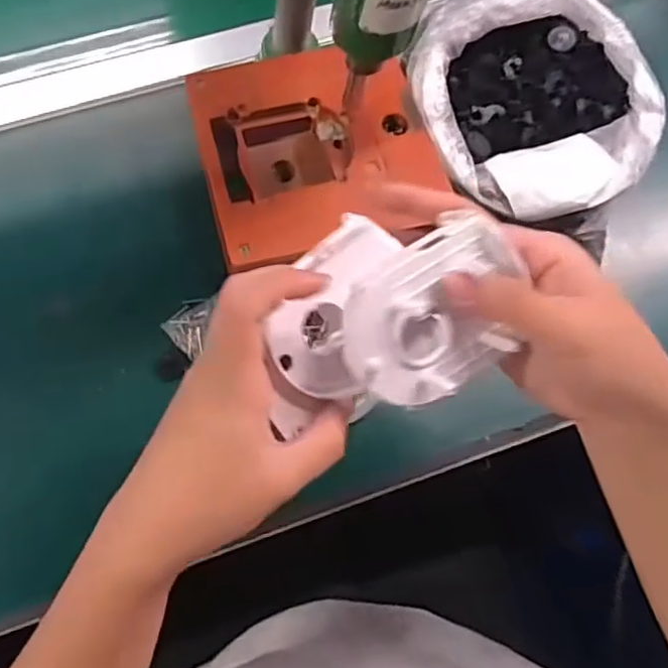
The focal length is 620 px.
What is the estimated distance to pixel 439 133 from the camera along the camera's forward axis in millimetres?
420

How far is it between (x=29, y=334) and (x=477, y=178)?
0.339 metres

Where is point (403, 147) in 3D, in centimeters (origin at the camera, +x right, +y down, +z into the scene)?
(4.5, -12.7, 41.6)

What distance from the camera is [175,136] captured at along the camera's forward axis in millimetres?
472

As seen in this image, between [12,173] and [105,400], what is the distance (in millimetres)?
194

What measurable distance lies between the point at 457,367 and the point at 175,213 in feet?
0.933

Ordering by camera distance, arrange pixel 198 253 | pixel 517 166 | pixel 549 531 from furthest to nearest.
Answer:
pixel 549 531
pixel 198 253
pixel 517 166

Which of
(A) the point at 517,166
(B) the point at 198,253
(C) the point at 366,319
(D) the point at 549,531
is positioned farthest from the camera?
(D) the point at 549,531

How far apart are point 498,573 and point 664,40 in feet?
1.563

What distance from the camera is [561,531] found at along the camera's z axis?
540 millimetres

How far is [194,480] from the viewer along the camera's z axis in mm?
250

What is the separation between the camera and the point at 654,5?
58.6 cm

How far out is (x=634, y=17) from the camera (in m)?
0.590

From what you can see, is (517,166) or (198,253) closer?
(517,166)

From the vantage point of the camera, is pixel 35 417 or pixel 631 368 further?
pixel 35 417

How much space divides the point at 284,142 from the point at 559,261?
0.224m

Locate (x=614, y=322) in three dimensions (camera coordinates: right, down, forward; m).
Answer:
(0.113, -0.008, 0.281)

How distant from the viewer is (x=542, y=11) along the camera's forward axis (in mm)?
463

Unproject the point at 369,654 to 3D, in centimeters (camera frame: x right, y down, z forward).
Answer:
(1.7, 19.4, 42.5)

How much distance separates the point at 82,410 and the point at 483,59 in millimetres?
407

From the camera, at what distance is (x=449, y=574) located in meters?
0.555

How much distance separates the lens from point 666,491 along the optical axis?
323 mm
